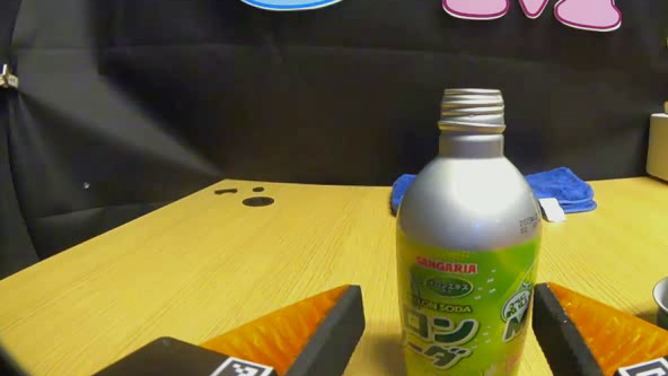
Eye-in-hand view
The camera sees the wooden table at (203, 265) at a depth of 35.9 centimetres.
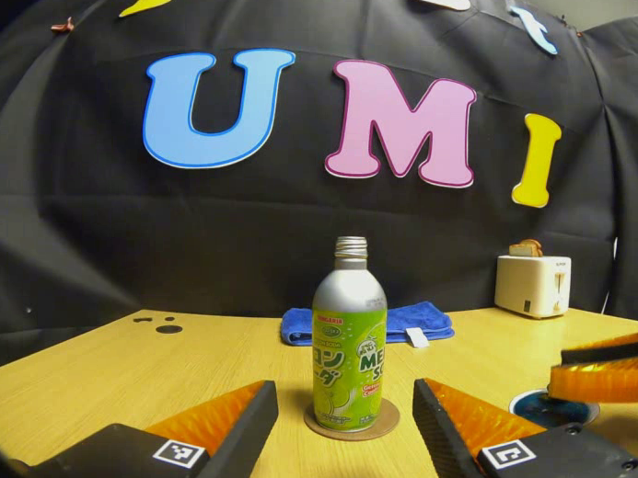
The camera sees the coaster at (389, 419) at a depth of 22.3 centimetres.
